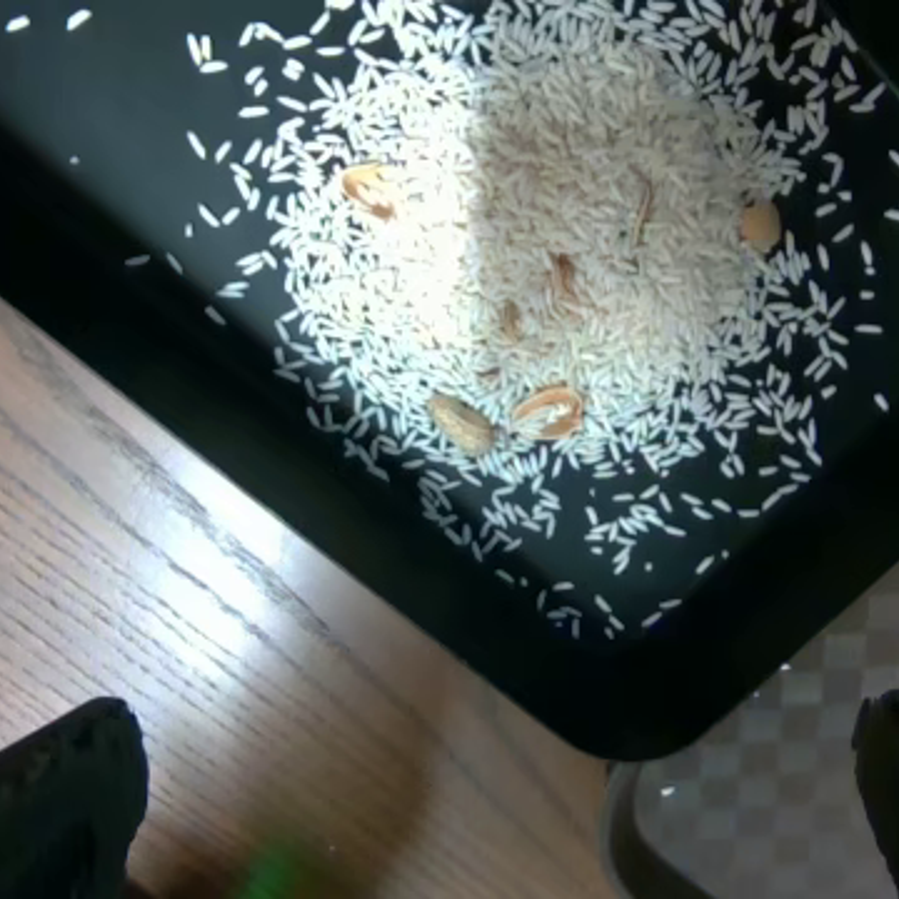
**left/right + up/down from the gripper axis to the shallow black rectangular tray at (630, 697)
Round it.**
Go 2 in right and 4 in down.

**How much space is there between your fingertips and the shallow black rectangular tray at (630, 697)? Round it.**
About 6 in straight-line.

